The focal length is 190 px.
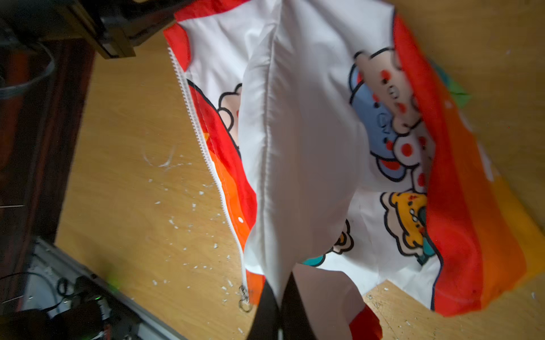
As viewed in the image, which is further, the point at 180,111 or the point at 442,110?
the point at 180,111

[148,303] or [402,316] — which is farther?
[148,303]

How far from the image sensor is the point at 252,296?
73 millimetres

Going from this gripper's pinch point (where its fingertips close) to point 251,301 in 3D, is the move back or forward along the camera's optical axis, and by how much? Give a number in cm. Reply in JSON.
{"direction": "back", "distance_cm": 2.4}

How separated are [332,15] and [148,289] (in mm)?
506

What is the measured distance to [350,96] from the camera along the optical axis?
21.2 centimetres

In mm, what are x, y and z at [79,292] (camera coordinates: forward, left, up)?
(402, 421, -248)

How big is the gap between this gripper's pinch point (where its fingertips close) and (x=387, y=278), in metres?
0.167

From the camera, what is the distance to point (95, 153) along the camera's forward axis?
44.7 cm

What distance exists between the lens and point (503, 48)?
205mm

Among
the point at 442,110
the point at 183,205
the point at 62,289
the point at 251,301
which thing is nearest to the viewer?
the point at 251,301

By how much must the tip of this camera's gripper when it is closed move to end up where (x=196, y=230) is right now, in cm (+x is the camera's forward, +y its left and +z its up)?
(23.3, 13.9, -5.1)

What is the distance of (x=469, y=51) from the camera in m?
0.215

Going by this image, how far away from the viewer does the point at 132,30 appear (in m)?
0.152

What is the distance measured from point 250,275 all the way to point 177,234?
161 mm

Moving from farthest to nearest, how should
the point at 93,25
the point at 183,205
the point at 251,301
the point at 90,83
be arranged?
the point at 90,83
the point at 183,205
the point at 93,25
the point at 251,301

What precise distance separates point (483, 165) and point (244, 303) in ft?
0.781

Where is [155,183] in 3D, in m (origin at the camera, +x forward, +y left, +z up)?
(0.371, 0.238, -0.029)

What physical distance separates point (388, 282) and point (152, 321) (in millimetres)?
400

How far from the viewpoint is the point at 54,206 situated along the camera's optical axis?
0.519 meters

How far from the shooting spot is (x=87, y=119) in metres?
0.470

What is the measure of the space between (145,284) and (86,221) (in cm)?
22.3

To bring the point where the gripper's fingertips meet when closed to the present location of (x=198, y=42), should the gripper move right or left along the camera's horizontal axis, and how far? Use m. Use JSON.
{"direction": "left", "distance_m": 0.097}

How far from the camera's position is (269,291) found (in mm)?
75

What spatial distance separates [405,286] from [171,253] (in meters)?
0.357

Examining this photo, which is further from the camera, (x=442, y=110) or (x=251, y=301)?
(x=442, y=110)

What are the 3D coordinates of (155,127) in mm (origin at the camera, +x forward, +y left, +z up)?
(383, 248, 75)
